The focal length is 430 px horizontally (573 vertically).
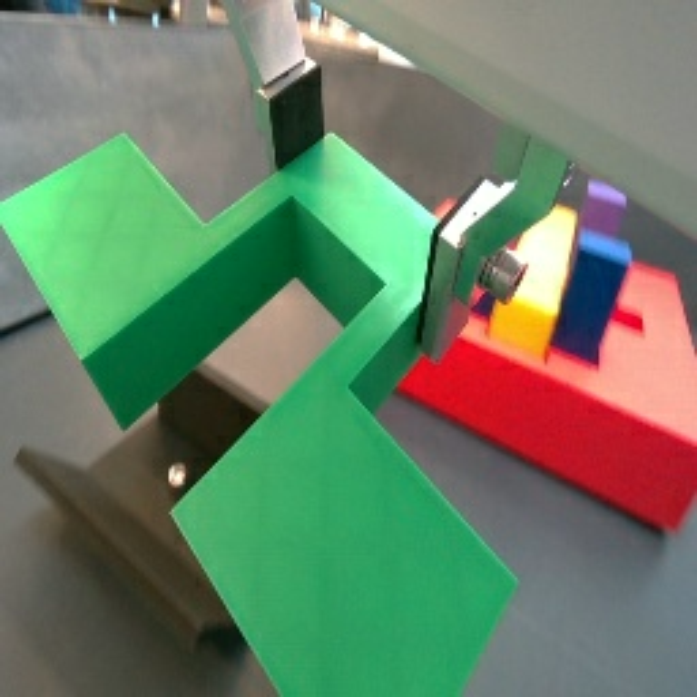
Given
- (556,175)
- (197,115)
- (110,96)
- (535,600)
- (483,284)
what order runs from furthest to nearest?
(197,115), (110,96), (535,600), (483,284), (556,175)

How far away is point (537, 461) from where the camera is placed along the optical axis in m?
0.287

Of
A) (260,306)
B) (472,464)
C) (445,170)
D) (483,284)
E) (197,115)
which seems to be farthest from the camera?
(445,170)

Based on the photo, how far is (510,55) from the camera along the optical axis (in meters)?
0.065

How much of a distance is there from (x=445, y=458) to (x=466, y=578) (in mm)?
197

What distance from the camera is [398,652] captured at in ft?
0.300

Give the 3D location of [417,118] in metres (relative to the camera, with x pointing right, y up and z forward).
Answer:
(0.102, 0.229, 0.563)

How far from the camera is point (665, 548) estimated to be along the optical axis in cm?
25.6

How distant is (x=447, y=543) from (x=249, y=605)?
49 millimetres

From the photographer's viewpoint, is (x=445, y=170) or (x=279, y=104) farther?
(x=445, y=170)

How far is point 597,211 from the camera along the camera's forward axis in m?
0.367

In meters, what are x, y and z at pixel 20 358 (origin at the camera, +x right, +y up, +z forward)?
(-0.234, -0.005, 0.307)

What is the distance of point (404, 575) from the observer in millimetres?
97

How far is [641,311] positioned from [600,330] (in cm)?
11.3

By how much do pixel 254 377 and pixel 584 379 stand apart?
0.747ft

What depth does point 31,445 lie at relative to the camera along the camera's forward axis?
10.02 inches

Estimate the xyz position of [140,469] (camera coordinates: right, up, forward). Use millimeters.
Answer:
(-115, -52, 242)

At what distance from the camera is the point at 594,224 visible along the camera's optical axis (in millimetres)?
371

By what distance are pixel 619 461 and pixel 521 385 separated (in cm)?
6.6

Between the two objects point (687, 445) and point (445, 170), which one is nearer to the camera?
point (687, 445)

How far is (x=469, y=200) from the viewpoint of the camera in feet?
0.378

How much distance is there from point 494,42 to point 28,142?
1.415 ft
